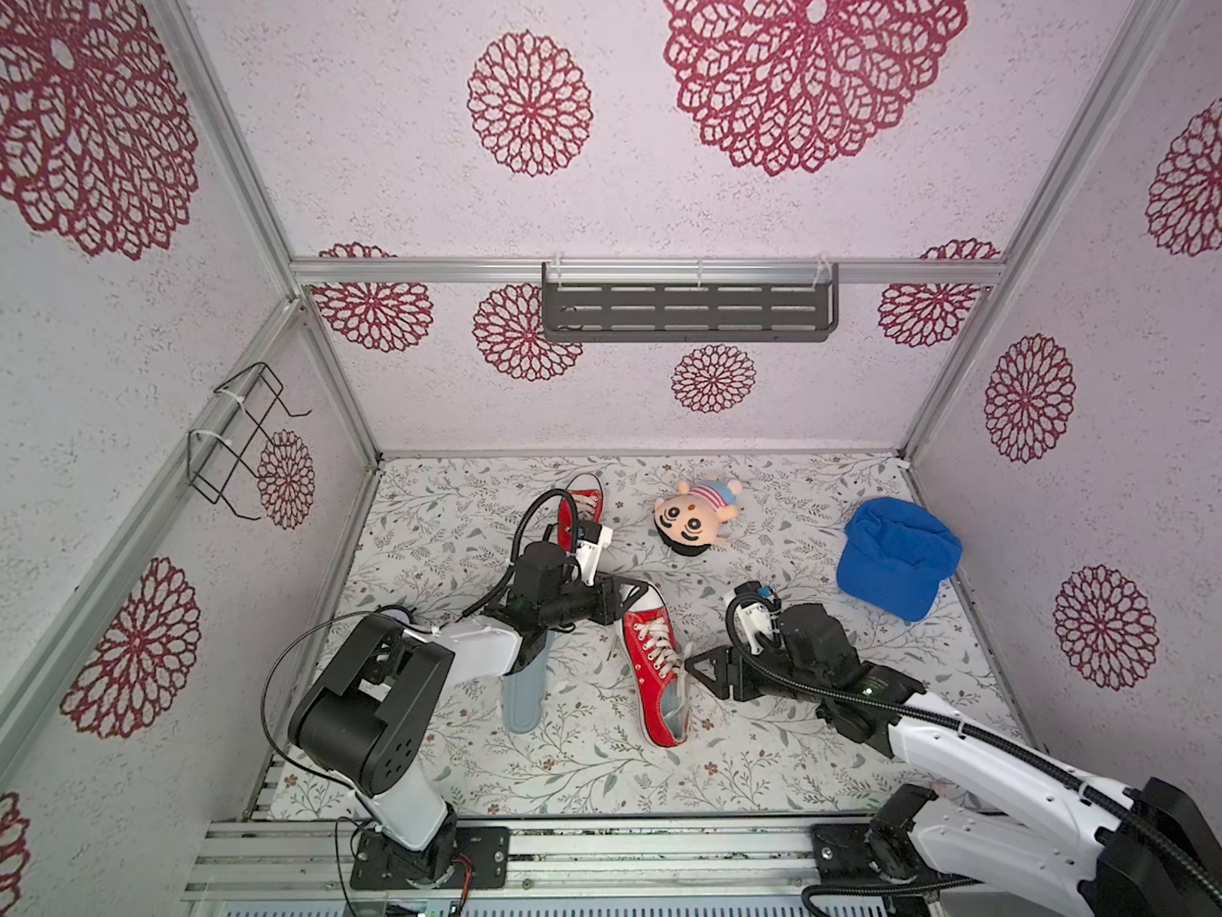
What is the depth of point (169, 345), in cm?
71.4
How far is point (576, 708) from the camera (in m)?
0.887
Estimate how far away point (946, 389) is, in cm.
112.6
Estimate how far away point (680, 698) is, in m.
0.811
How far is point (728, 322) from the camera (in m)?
0.955
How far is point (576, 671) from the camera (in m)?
0.926
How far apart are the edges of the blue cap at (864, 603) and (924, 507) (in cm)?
23.6
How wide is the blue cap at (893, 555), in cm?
19.2
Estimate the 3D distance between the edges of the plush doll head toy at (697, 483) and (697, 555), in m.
0.147
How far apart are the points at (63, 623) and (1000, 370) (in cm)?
135.1
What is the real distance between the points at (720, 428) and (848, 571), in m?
0.406
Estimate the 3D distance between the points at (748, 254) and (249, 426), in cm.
81.6
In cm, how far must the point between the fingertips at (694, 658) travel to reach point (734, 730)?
16.0
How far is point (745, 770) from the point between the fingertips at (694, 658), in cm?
19.1
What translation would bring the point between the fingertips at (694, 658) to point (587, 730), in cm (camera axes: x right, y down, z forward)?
-15.4, 12.8, 6.9
